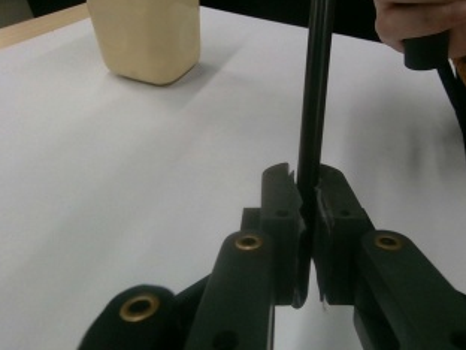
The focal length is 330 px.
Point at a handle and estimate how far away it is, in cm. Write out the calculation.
Location: (426, 48)
Opposite edges: (406, 53), (447, 50)
Apparent span = √((447 − 406)² + (53 − 50)²) = 41 px
Real span ≈ 2.3 cm
Distance from the camera = focal length × real span ÷ apparent span = 330 × 2.3 ÷ 41 = 18.5 cm
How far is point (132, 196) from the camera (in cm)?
22.2
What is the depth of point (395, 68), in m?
0.420
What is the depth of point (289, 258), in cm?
7.7
